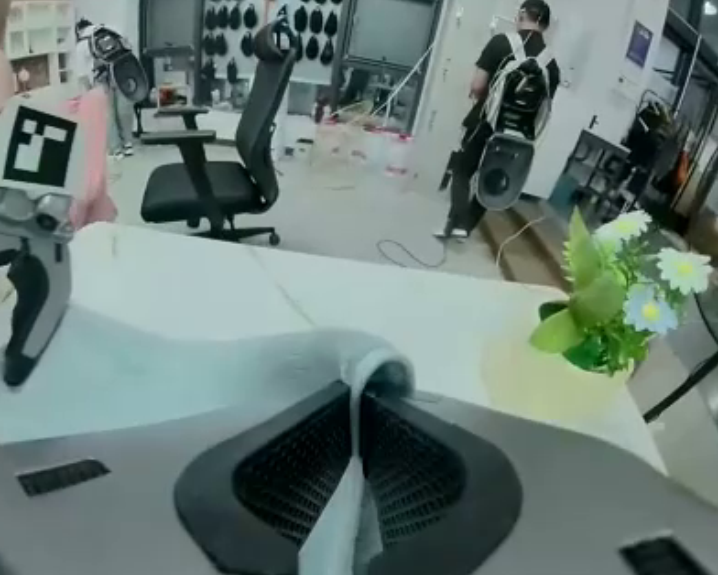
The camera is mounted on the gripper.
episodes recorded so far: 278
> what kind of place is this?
It looks like an indoor workspace or lab with a white table in front.
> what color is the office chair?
Black
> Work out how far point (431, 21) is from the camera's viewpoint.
About 76.2 in
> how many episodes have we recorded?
We've recorded 278 episodes so far.
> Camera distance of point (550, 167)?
About 82.6 in
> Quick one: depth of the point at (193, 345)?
About 8.3 in
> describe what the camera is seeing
A gripper camera looks over a white table with a pale cloth-like strip and a pot of flowers, with an office chair and a person wearing a backpack rig behind it.
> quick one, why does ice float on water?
Ice floats because it's less dense than liquid water.
